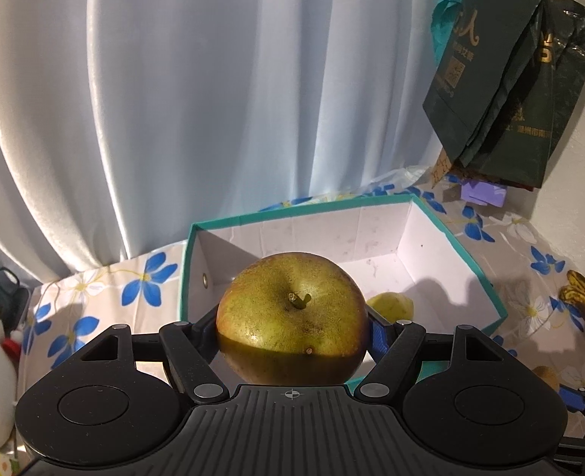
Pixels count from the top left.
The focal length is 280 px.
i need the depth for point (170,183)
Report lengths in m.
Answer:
Somewhere near 0.382 m.
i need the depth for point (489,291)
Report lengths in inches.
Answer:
Approximately 9.0 in.
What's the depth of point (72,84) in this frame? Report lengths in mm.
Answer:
Its depth is about 219 mm.
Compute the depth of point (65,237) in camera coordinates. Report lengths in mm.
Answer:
I'd say 325 mm.
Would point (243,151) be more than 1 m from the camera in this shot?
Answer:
nope
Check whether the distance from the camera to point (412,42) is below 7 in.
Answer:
nope
